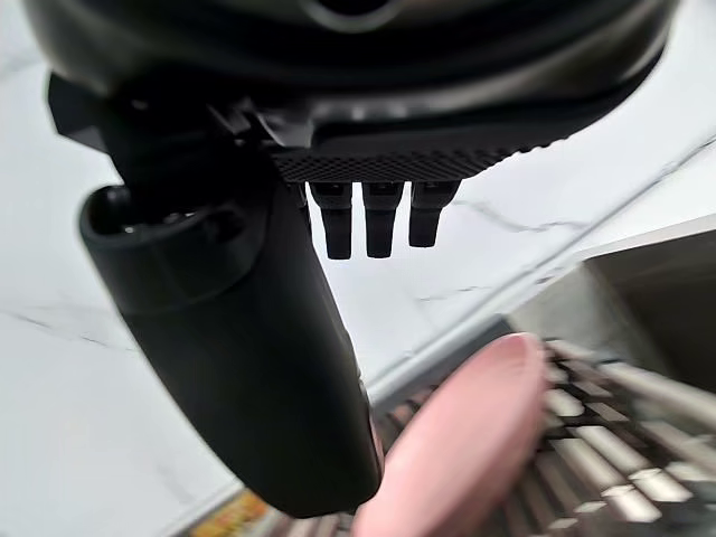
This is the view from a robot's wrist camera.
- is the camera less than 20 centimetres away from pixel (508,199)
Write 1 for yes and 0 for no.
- 0
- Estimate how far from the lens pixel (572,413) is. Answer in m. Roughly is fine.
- 0.19 metres
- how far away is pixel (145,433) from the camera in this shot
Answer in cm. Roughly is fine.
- 55 centimetres
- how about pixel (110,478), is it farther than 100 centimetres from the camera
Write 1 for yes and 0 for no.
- 0
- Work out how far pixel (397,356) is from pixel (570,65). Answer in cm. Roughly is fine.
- 48 centimetres
